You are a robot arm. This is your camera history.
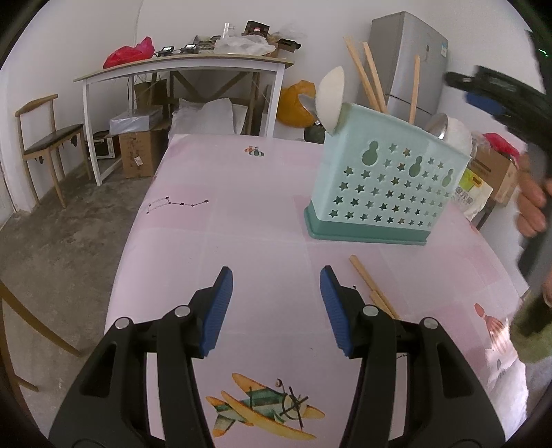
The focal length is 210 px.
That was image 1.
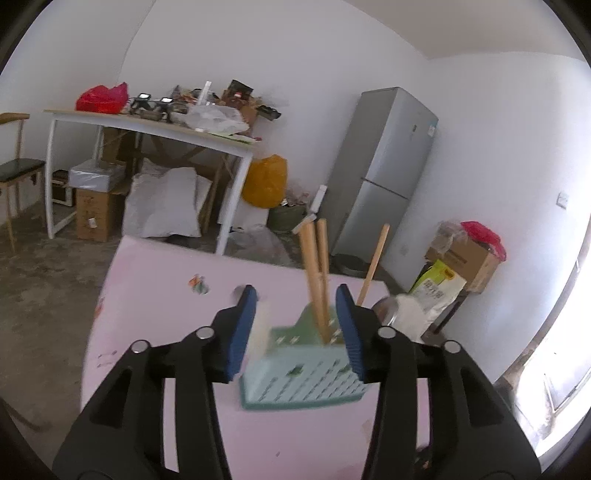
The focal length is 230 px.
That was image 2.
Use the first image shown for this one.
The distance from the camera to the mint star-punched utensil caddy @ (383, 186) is 19.7 cm.
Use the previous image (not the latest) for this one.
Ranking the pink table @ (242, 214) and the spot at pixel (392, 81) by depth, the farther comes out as the spot at pixel (392, 81).
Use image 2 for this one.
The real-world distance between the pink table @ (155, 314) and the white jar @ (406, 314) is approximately 34.8 cm.
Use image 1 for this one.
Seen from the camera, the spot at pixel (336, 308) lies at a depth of 8.8 cm.
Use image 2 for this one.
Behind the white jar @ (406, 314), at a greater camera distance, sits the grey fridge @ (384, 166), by 150.0 cm.
